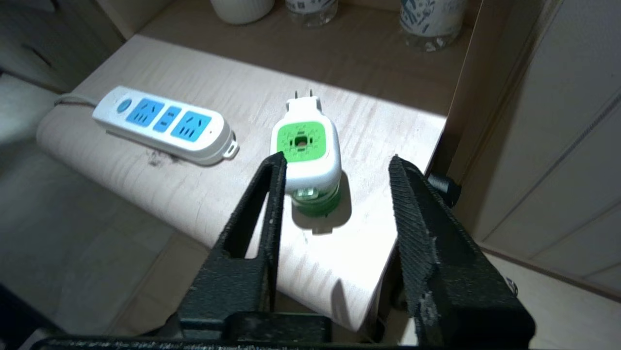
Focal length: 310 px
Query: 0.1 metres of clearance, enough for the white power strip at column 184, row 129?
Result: yep
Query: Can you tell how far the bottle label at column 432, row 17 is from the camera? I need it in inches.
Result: It's roughly 12.7 inches from the lens.
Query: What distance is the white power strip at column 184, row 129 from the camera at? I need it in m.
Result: About 0.325 metres.
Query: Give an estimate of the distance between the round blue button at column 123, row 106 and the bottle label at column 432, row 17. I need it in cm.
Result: Best guess: 35.3 centimetres.
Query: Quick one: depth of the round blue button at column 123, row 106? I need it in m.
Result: It's 0.355 metres away.
